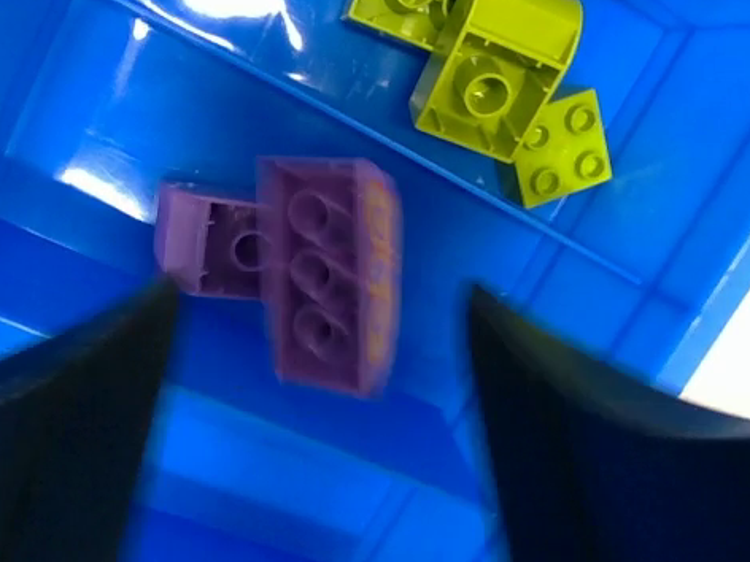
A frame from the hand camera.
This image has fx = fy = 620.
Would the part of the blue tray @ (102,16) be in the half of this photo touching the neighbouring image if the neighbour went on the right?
No
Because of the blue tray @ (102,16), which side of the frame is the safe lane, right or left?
Right
